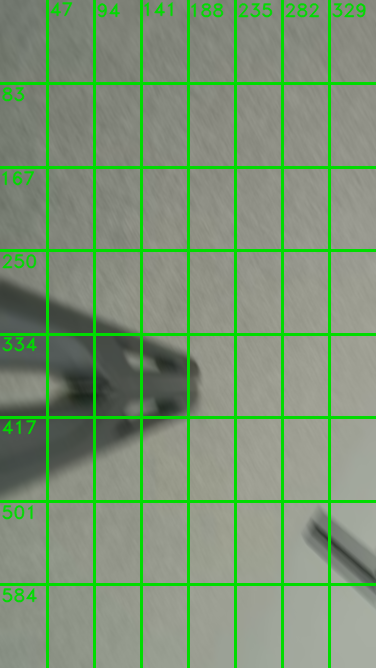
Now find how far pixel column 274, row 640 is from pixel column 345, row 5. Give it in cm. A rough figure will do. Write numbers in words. Ninety centimetres
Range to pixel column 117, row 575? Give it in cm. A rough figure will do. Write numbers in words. Twenty-three centimetres
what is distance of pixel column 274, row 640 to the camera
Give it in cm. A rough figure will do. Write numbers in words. Seventy-six centimetres
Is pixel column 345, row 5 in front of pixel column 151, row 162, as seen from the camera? No
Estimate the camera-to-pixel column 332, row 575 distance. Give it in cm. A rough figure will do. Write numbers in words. Seventy-two centimetres
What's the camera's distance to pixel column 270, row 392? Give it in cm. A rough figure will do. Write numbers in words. Twenty-six centimetres
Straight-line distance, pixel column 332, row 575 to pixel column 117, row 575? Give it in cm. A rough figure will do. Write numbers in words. Sixty-three centimetres
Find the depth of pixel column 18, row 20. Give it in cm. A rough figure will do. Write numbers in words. Thirteen centimetres
